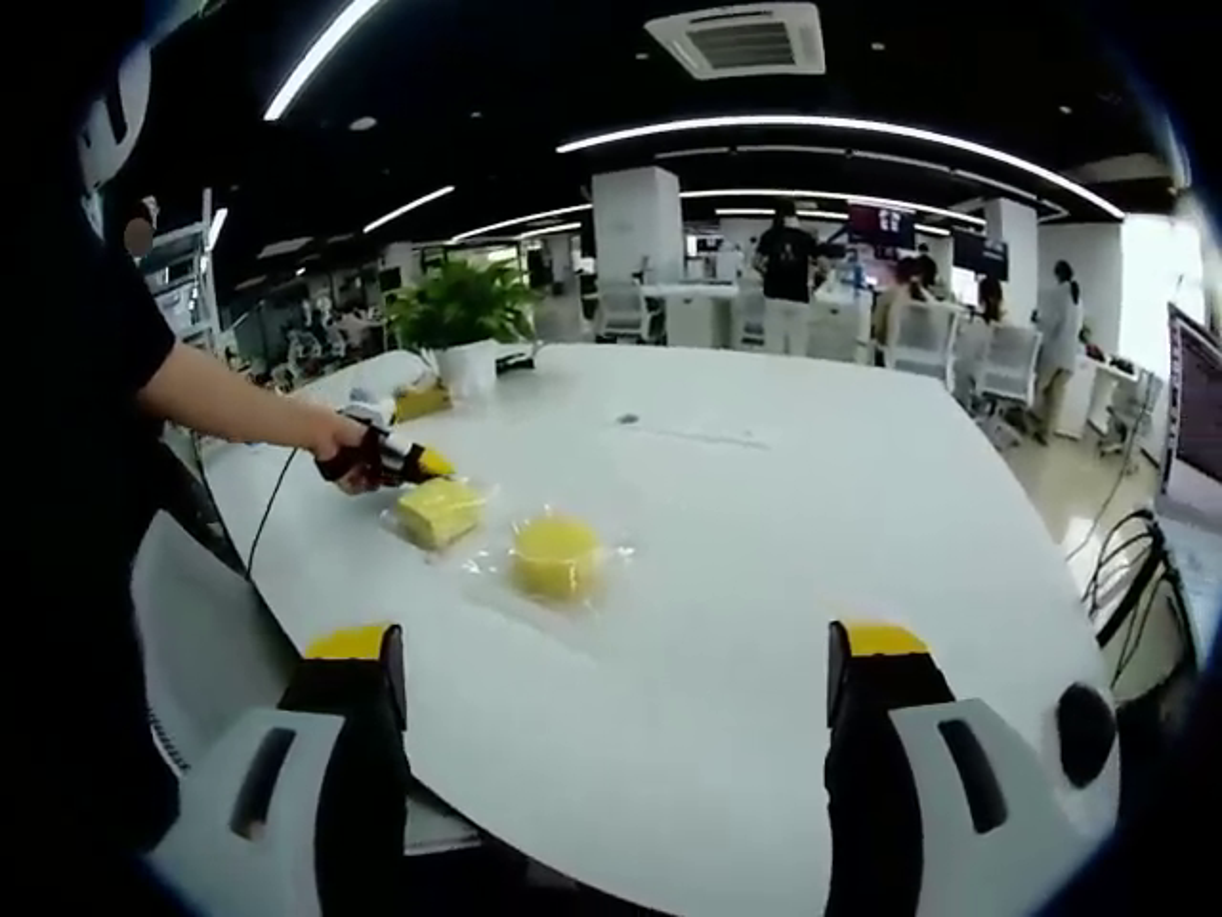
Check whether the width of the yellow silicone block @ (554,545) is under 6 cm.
no
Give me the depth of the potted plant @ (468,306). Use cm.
about 81.5 cm
